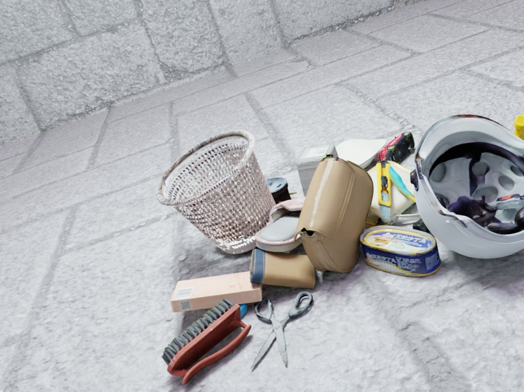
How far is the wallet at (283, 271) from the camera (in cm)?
97.4
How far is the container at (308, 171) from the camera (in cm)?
122.8
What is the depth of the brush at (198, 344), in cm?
86.3
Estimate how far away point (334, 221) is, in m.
0.931
